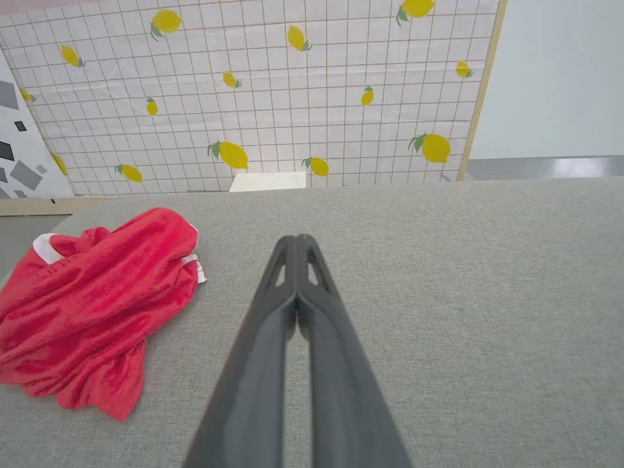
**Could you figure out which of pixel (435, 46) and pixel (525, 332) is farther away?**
Pixel (435, 46).

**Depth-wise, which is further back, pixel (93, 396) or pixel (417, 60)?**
Pixel (417, 60).

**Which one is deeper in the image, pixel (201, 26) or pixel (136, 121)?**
Pixel (136, 121).

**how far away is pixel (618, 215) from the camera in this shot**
About 14.7 inches.

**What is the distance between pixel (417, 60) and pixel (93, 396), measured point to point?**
About 34.5 inches.

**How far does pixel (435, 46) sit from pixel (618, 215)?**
About 22.6 inches.

